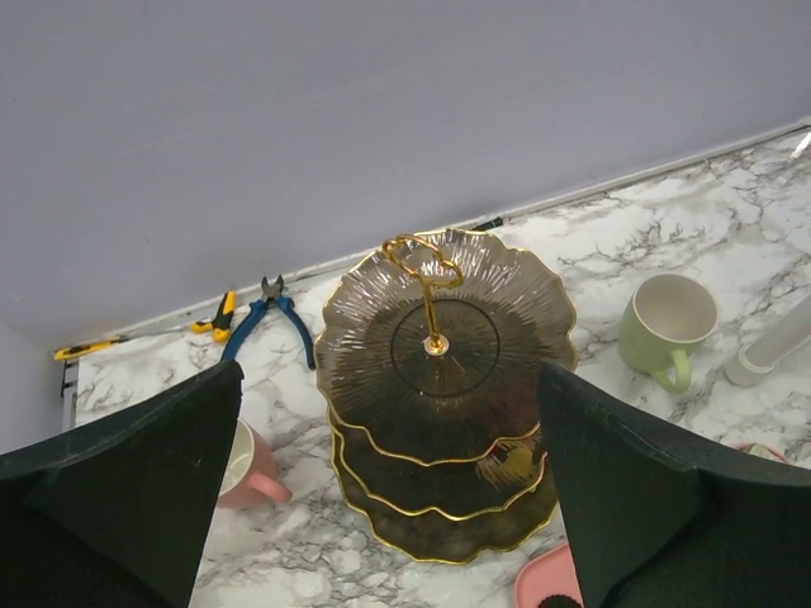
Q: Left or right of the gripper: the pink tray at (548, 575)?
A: right
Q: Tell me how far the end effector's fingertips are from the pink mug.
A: around 361 mm
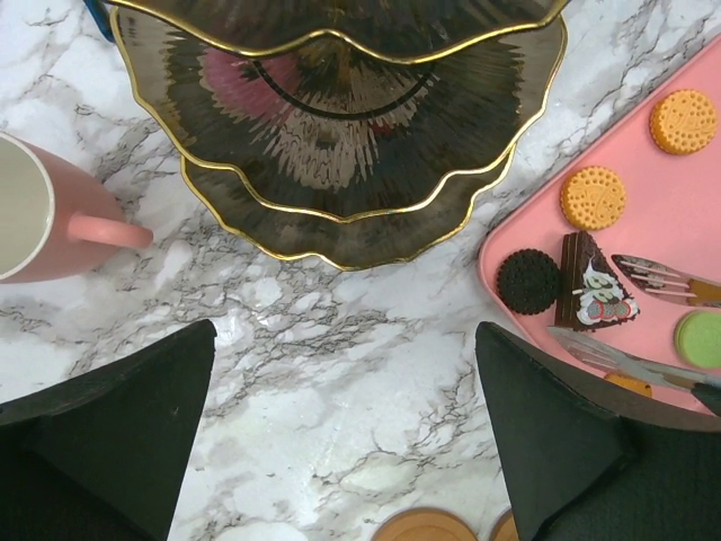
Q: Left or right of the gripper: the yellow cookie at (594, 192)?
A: right
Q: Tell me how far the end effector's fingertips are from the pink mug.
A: around 183 mm
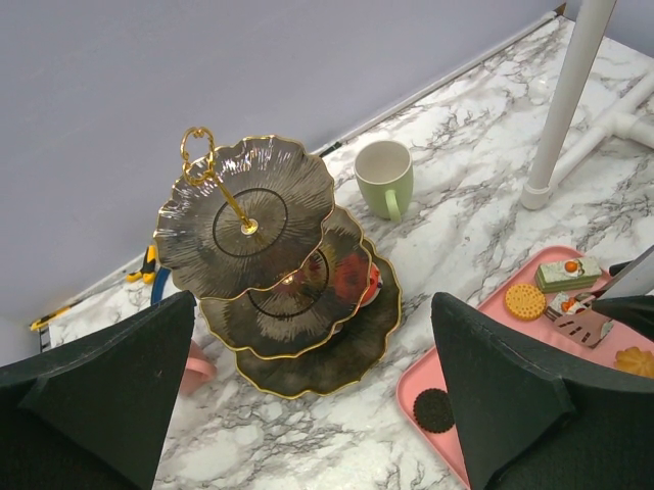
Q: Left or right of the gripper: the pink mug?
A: left
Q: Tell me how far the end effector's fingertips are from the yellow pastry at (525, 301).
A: around 434 mm
